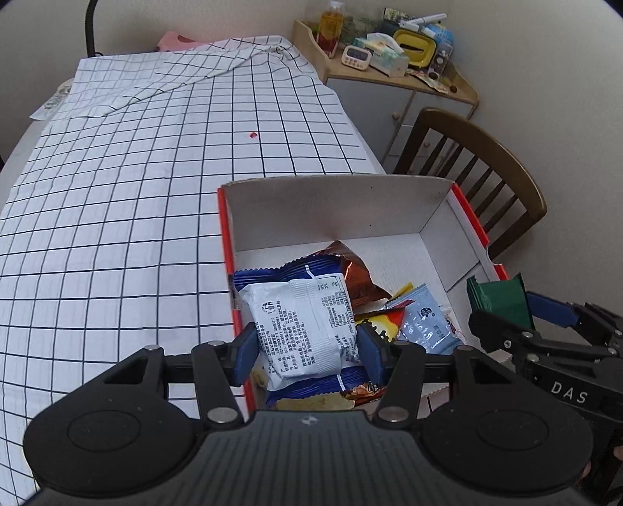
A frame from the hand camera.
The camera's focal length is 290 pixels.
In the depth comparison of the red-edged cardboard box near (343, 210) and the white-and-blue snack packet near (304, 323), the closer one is the white-and-blue snack packet.
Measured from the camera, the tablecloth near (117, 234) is 328 millimetres away.
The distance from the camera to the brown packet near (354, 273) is 293 millimetres.
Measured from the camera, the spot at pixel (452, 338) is 262 millimetres away.
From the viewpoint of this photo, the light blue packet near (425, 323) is 280 millimetres away.
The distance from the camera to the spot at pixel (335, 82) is 665 millimetres.
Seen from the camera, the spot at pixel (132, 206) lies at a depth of 355 millimetres.
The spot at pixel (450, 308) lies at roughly 357 millimetres from the camera.
